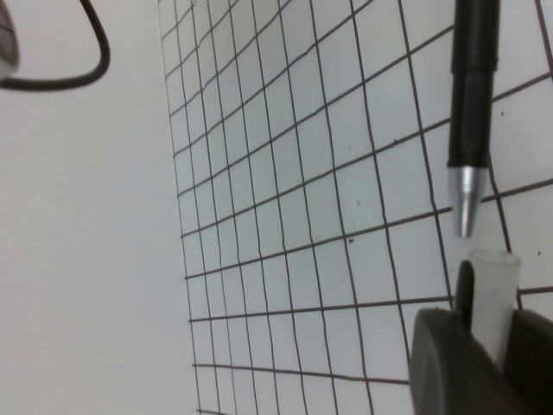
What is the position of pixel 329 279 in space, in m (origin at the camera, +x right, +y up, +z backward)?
(0.041, -0.047, -0.377)

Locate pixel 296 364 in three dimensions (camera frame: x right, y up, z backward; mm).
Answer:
(19, -118, -412)

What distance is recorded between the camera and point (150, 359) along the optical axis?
544mm

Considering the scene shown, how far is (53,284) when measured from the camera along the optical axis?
50.4 cm

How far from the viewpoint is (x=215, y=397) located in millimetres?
530

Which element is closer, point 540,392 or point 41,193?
point 540,392

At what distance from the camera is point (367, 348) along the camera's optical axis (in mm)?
343

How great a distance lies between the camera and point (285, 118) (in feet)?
1.399

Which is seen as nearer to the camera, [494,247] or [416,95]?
[494,247]

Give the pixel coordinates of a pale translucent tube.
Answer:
(492,286)

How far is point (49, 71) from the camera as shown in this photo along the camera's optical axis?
55.2cm

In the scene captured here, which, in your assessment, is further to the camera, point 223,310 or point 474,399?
point 223,310

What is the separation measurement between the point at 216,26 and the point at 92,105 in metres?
0.161

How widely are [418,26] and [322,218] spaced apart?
0.475 feet

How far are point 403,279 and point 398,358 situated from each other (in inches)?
1.91

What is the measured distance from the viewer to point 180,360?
0.563 m

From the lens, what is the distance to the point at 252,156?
471mm

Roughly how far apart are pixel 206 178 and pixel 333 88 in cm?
21.7
